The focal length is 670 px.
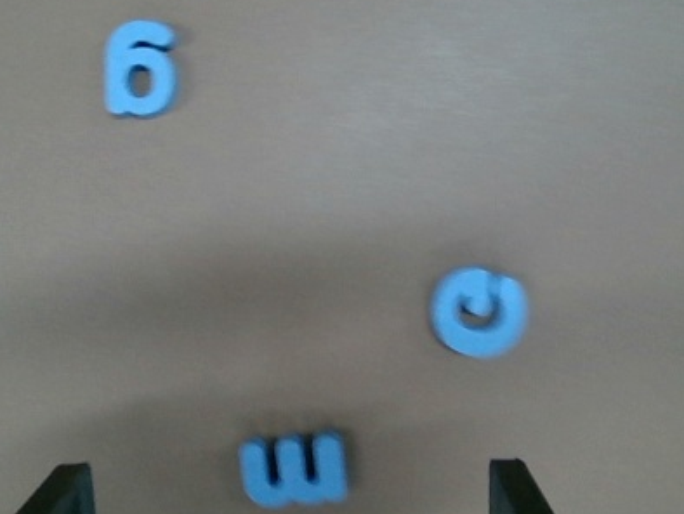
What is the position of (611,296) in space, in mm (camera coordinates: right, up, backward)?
(94, -13, -235)

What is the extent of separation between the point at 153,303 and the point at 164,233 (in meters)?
0.025

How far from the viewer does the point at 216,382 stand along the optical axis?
0.793 feet

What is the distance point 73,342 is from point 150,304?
31mm

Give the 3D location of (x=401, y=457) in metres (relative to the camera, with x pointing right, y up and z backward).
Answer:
(0.021, -0.072, -0.244)

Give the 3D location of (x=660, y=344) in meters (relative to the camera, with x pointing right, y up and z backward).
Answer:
(0.111, -0.031, -0.236)

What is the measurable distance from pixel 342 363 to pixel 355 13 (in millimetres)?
122

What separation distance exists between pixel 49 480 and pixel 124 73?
0.138 meters

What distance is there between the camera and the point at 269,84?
229mm

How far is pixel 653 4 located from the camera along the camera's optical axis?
0.222 meters

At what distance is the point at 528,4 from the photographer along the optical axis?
0.732 ft

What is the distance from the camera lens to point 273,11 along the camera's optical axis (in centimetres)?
22.5

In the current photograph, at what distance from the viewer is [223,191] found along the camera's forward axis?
23.4cm

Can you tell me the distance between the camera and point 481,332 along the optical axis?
231 millimetres

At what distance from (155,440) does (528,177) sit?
0.531 ft

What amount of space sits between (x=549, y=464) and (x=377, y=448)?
0.201 ft

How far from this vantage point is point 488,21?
224 millimetres

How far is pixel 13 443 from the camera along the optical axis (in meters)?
0.245
